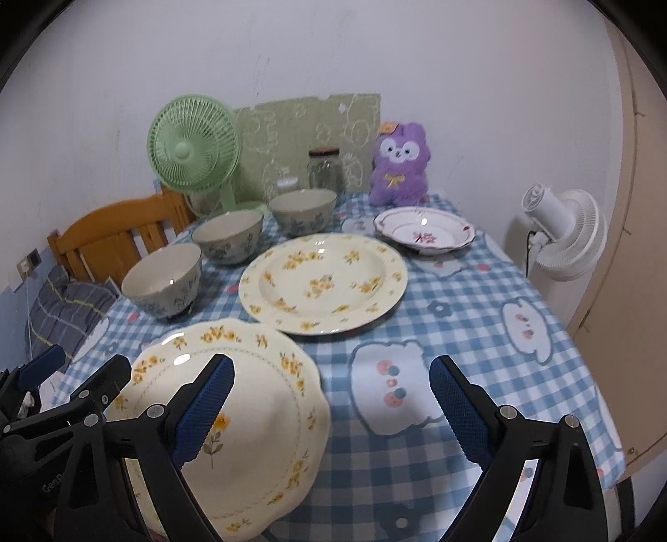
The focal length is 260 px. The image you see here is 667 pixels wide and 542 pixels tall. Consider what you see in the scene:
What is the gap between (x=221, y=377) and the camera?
97 mm

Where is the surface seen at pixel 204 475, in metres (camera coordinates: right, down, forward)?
(-0.099, 0.147, 0.142)

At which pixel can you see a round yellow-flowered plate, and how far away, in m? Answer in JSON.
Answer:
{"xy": [323, 284], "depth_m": 0.335}

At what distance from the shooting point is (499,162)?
56.2 cm

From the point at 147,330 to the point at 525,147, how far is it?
0.994m

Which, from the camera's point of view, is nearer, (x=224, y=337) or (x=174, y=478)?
(x=174, y=478)

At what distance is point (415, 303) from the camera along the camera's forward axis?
0.295 m

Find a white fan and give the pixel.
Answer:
(563, 234)

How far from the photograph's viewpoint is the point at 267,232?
1.667ft

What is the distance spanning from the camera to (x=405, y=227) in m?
0.456

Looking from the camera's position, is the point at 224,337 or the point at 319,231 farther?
the point at 319,231

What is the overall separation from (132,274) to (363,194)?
560 millimetres

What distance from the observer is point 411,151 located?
19.51 inches

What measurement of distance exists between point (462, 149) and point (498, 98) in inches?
8.45

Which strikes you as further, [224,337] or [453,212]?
[453,212]

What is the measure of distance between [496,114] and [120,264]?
4.477ft

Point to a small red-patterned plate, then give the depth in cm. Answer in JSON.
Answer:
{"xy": [425, 234], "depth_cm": 43.3}

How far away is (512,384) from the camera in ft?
0.613

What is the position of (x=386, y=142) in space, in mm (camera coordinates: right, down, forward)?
(126, -331, 515)

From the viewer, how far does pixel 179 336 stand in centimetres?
23.4
